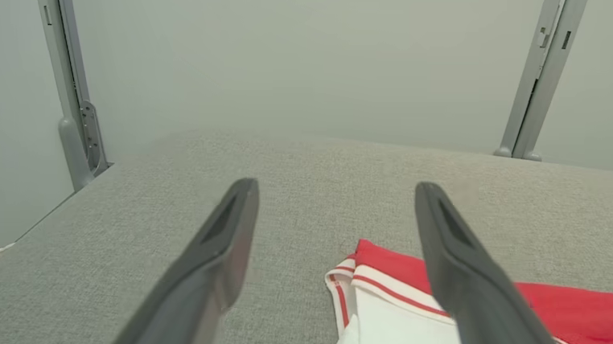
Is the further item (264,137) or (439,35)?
(439,35)

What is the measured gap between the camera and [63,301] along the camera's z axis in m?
0.276

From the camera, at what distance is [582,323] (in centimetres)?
23.7

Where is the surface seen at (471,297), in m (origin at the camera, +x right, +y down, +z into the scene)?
(0.032, 0.025, 0.075)

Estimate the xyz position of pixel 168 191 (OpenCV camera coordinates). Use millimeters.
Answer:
(-139, 20, 401)

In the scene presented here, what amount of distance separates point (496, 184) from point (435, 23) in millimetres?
475

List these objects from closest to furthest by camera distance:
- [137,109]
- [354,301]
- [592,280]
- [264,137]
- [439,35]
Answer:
[354,301] → [592,280] → [264,137] → [439,35] → [137,109]

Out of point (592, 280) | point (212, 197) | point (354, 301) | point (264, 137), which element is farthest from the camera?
point (264, 137)

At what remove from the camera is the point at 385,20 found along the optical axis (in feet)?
2.612

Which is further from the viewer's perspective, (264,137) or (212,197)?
(264,137)

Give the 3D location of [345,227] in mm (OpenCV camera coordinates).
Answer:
(35, 50, 347)

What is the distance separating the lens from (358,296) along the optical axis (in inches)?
9.99

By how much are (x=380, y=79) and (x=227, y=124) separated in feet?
1.226

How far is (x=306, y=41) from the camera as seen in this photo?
0.835m

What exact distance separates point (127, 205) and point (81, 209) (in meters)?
0.047

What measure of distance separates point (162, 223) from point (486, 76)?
0.733m

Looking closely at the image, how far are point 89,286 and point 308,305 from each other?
0.524ft

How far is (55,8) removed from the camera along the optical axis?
83.5cm

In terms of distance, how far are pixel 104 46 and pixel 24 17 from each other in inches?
7.74

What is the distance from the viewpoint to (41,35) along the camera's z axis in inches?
29.55

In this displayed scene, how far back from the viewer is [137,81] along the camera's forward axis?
3.041 feet

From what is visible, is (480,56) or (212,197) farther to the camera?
(480,56)

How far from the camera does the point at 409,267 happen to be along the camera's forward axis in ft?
0.915
